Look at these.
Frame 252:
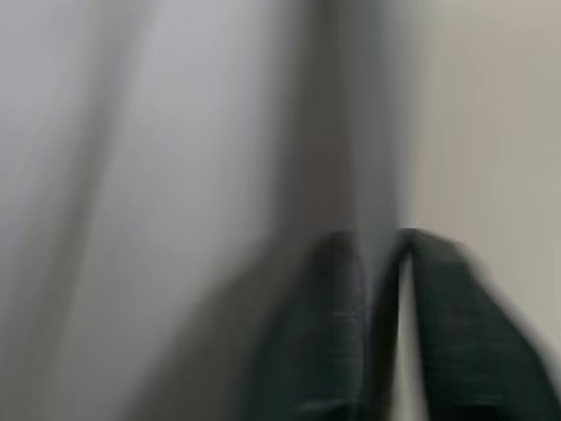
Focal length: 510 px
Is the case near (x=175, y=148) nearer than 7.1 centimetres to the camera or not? No.
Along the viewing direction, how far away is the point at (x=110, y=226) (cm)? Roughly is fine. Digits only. 11
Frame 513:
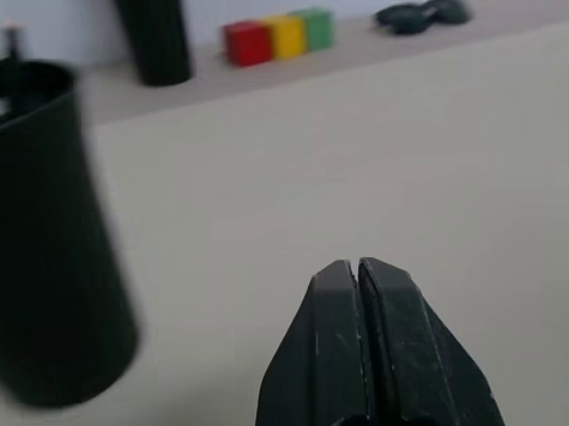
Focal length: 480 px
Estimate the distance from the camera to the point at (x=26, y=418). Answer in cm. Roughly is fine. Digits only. 18
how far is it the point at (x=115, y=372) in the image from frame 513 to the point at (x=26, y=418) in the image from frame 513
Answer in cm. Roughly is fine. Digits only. 3
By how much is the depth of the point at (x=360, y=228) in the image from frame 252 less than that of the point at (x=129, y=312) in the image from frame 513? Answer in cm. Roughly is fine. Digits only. 10
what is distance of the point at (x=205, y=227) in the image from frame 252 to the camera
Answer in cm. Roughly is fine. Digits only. 11
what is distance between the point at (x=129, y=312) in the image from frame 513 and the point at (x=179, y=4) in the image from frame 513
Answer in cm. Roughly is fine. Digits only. 37
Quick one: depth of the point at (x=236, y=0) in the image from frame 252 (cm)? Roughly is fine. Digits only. 14
